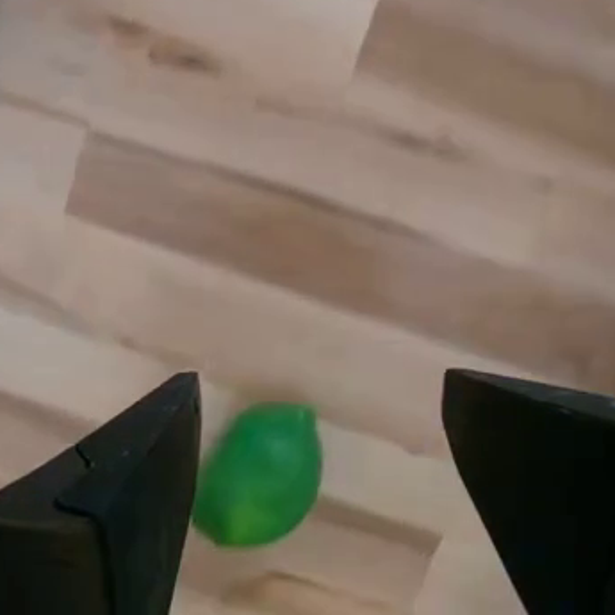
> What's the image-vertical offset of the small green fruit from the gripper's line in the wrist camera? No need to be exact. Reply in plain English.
9 cm down relative to the gripper axis.
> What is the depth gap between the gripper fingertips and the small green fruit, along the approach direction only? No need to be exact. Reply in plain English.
Approx. 9 cm.
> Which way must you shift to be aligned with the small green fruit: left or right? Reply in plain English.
Left.
